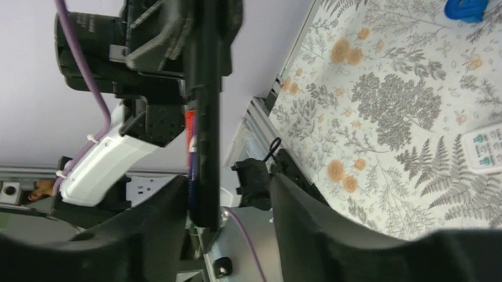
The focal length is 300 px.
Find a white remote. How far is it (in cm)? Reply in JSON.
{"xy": [491, 143], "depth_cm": 31.0}
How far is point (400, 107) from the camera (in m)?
0.431
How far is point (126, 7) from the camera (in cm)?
20.1
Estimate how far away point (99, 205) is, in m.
0.468
